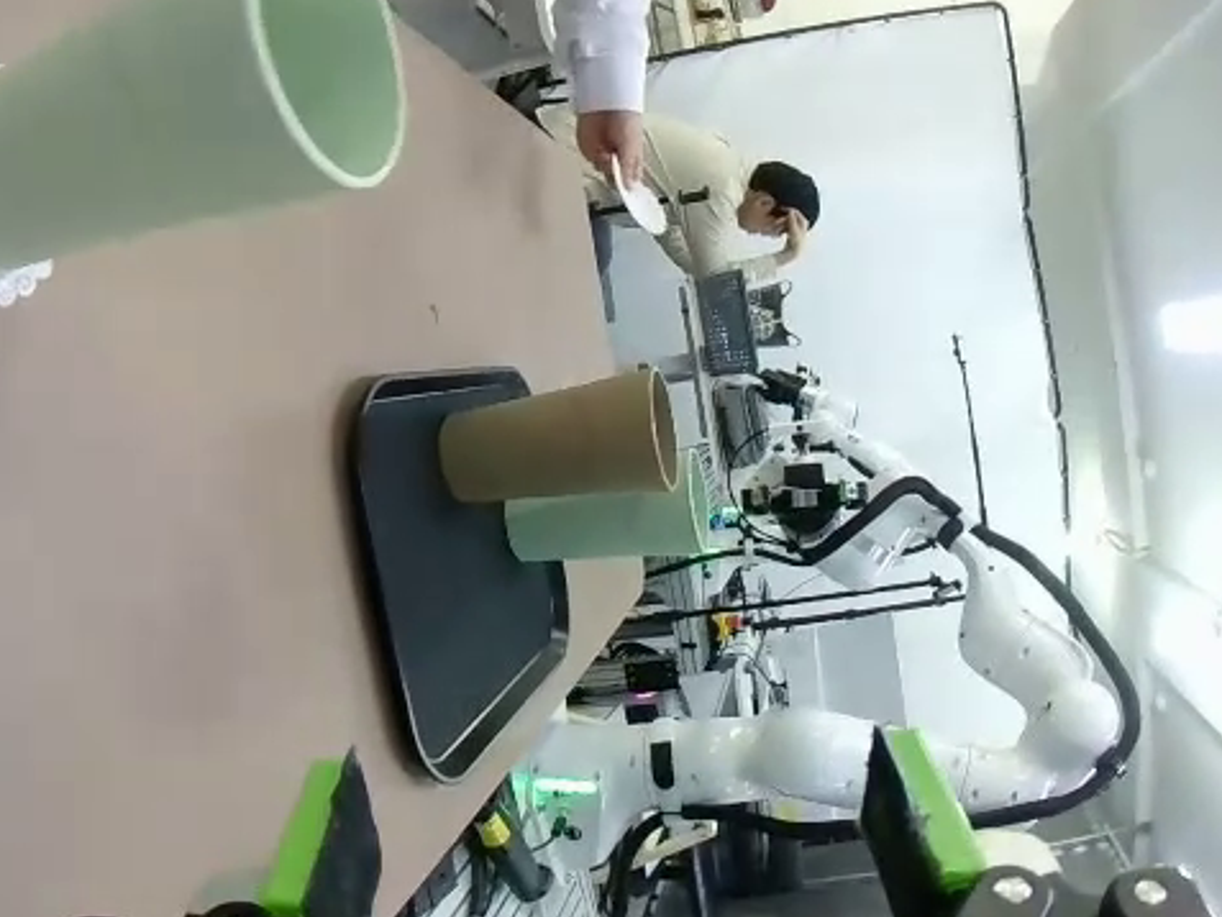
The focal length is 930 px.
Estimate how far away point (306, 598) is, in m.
0.46
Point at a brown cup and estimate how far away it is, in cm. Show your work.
Location: (600, 434)
Opposite edges: (550, 394), (564, 495)
Apparent size = √((564 - 550)² + (495 - 394)²) = 102 px
True size ≈ 6.9 cm
Distance = focal length · true size / apparent size = 930 · 6.9 / 102 = 62.9 cm
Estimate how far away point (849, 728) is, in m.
1.00
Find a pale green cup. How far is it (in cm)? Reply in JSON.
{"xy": [242, 85], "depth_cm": 19.7}
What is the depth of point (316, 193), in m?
0.23
